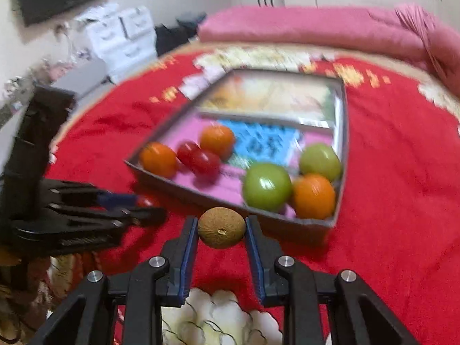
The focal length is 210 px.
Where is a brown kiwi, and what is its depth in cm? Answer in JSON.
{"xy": [222, 226], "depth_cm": 11.0}
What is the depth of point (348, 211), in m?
0.161
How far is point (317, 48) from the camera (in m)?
0.548
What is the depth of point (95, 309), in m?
0.046
